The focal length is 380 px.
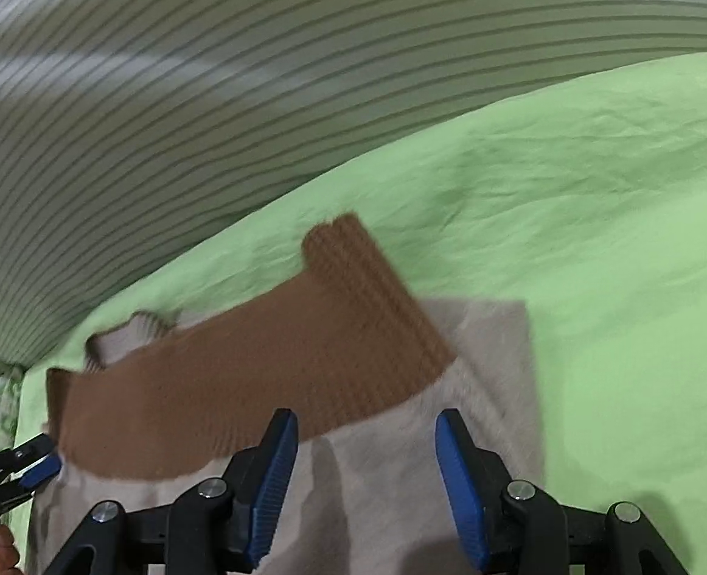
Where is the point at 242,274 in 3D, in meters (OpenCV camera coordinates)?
(-0.074, -0.010, 0.244)

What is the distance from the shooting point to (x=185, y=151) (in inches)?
9.54

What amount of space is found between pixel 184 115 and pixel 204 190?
2.60 inches

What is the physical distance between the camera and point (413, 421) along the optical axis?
13.9cm

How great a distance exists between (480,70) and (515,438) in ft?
0.70

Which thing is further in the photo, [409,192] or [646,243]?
[409,192]

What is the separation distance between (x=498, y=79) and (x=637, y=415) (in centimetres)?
21.1

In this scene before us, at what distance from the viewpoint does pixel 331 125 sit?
23.8 centimetres

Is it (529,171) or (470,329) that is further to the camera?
(529,171)

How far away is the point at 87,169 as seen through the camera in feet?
0.78

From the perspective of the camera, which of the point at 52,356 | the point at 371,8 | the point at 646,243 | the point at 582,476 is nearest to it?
the point at 582,476

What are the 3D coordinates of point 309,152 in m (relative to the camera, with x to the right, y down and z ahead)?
(-0.031, -0.095, 0.252)

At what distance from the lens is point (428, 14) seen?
0.18 metres

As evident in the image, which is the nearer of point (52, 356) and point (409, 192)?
point (409, 192)

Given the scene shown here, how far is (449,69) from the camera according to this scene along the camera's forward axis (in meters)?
0.20

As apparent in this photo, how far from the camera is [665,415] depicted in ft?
0.31

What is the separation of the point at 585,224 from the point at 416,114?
132mm

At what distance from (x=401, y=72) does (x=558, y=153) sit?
107mm

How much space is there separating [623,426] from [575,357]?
0.113ft

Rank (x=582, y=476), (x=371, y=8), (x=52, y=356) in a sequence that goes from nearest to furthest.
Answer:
(x=582, y=476)
(x=371, y=8)
(x=52, y=356)

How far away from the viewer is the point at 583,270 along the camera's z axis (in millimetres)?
145

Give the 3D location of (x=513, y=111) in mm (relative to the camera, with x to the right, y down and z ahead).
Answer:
(94, -108, 193)

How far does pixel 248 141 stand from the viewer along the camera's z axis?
0.794 feet
